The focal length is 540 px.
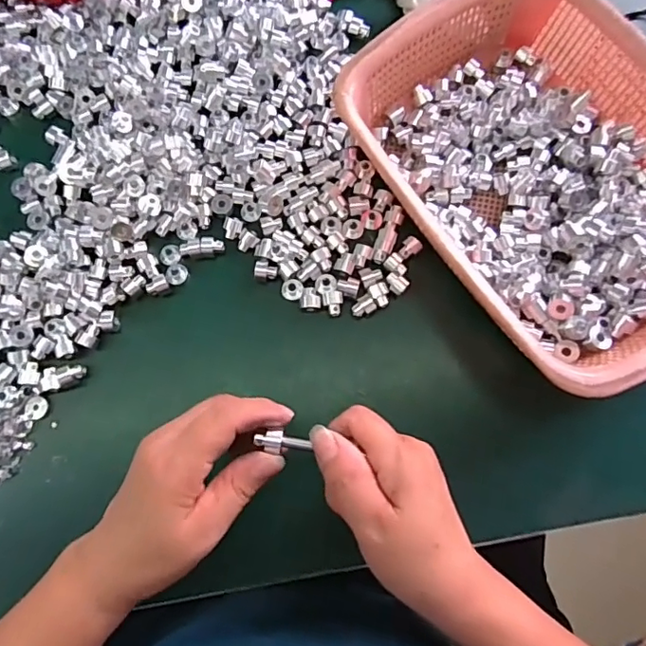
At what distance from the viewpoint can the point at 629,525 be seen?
4.482 ft

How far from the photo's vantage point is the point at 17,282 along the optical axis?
1.354ft

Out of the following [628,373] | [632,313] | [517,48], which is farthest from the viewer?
[517,48]

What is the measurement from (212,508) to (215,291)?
0.179 meters

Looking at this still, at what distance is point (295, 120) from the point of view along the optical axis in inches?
17.52

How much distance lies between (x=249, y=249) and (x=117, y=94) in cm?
18.3

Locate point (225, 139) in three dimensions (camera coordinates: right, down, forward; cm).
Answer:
(-8.1, -15.3, 43.2)

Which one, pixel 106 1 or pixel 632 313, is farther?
pixel 106 1

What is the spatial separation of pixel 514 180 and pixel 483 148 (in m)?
0.039

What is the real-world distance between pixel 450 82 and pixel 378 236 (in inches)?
5.89

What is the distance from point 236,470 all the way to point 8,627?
0.504ft

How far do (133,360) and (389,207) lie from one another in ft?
0.771

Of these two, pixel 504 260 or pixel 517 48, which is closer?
pixel 504 260

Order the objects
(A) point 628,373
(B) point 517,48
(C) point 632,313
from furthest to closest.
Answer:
(B) point 517,48, (C) point 632,313, (A) point 628,373

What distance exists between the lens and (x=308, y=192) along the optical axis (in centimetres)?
43.2

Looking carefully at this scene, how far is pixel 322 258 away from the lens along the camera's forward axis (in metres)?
0.420

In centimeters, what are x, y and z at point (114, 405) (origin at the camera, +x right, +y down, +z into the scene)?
(-15.9, 5.9, 41.4)

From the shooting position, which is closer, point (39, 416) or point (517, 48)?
point (39, 416)

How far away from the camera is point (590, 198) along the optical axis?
1.348ft

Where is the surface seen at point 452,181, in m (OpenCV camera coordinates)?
(0.101, -0.114, 0.422)

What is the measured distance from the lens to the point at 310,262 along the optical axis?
420 millimetres

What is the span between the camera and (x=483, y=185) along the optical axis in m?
0.423

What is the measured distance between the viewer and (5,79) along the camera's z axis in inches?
17.77
